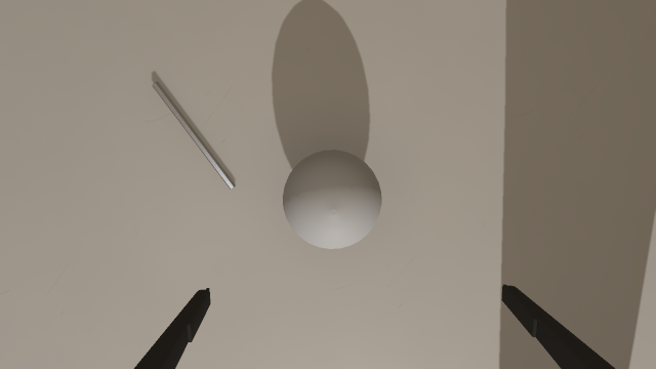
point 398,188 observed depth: 29.3 centimeters.
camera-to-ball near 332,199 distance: 23.6 centimeters.
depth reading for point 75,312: 30.6 centimeters.
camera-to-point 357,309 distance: 31.0 centimeters.
